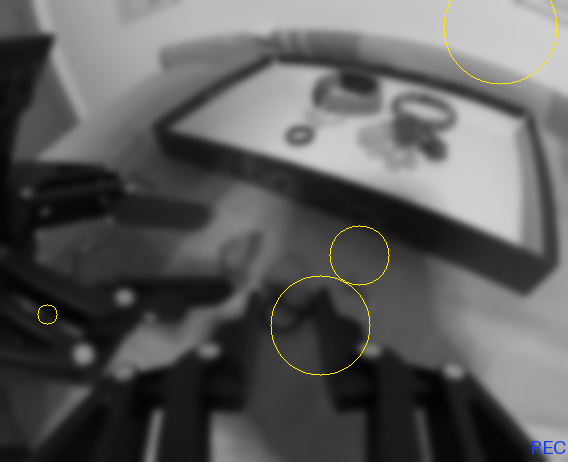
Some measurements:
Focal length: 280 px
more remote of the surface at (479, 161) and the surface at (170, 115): surface at (170, 115)
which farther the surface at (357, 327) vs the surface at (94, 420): surface at (357, 327)
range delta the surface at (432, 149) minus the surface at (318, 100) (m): -0.061
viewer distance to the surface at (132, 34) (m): 0.508
